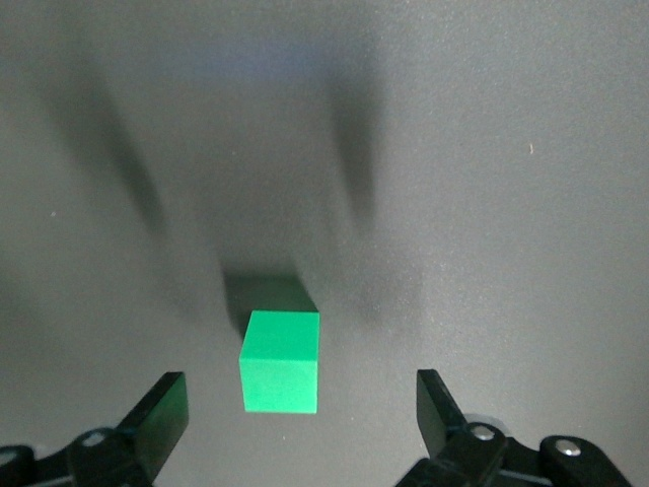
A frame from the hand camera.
Say how much deeper the green cube seen at (281, 363) sits than the spot at pixel (501, 63). (in cm) Answer: Close to 3.0 cm.
